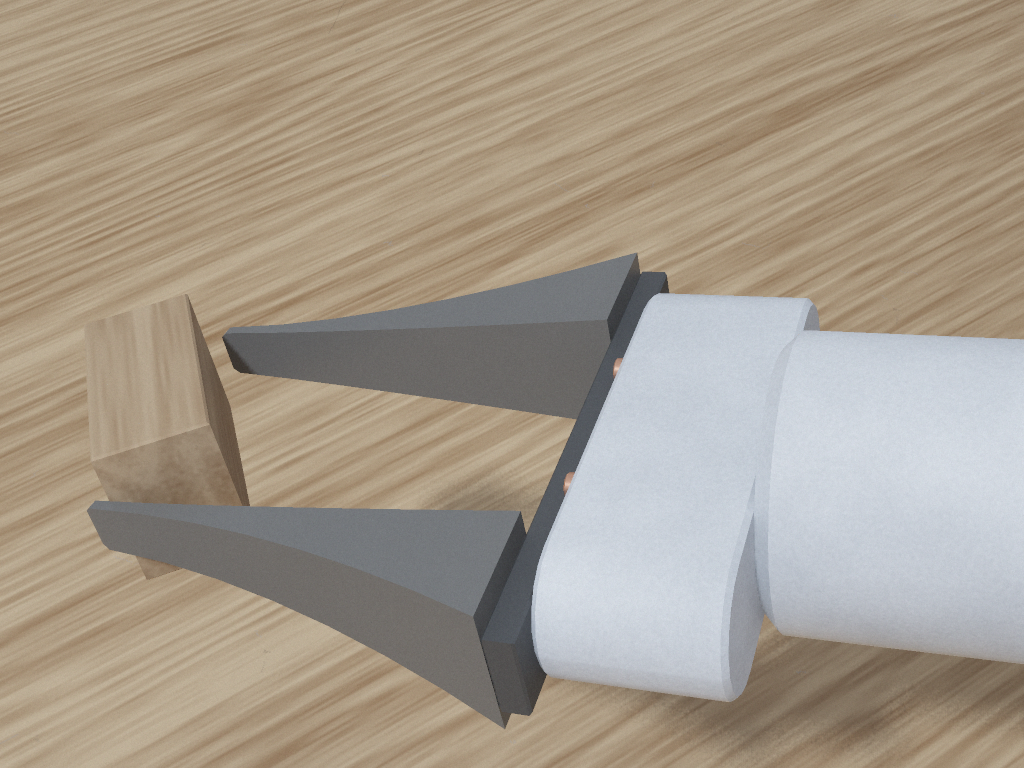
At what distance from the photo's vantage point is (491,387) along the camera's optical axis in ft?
1.000

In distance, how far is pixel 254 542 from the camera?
0.258 meters

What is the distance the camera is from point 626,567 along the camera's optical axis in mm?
228

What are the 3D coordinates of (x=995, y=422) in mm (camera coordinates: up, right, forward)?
(-6, 76, 221)

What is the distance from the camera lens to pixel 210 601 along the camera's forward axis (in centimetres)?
51.9

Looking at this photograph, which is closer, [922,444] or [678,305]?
[922,444]

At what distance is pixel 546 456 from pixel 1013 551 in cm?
34.9

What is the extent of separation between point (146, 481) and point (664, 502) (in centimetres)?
10.7

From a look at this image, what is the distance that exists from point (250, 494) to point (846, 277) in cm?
27.6

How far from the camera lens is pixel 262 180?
0.657 metres

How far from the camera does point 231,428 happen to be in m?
0.320

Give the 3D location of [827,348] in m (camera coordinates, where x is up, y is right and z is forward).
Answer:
(0.006, 0.054, 0.241)

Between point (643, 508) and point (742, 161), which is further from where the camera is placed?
point (742, 161)

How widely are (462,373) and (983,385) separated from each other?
11.8 centimetres

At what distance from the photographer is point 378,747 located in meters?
0.484

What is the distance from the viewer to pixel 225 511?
0.871 ft

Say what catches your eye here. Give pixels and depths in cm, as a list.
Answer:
- block (160, 413): 28.0 cm

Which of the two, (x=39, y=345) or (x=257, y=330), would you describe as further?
(x=39, y=345)
